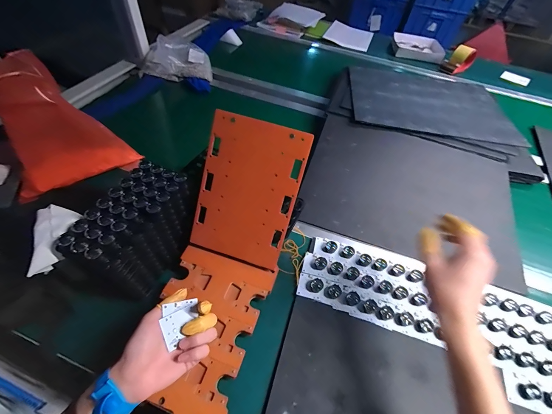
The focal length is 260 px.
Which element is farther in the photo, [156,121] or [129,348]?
[156,121]

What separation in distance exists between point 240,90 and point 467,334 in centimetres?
93.3

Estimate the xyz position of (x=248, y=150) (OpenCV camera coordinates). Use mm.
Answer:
(-42, -87, 407)

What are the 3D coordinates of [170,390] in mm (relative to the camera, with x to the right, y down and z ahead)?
(-140, 241, 346)

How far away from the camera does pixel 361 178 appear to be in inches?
25.67

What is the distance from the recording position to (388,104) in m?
0.785

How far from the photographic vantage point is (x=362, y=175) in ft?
2.157

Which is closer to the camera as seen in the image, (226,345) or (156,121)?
(226,345)

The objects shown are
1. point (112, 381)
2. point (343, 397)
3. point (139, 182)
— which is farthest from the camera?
point (139, 182)

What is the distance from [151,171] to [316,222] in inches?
13.16

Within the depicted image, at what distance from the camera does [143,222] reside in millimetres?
401

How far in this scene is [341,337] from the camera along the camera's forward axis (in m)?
0.435

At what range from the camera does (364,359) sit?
1.368 ft

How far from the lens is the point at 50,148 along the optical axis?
1.908 feet

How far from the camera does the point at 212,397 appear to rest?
348 mm

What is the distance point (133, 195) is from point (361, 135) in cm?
57.0

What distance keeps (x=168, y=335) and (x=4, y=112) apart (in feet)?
1.593

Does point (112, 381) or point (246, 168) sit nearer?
point (112, 381)

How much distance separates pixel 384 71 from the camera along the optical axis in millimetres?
929

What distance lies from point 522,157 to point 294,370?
799 mm

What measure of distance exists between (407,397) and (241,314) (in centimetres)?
27.7

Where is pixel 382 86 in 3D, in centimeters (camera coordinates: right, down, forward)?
(35.1, -39.6, 86.5)

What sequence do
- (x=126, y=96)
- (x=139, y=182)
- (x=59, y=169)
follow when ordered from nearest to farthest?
(x=139, y=182) < (x=59, y=169) < (x=126, y=96)
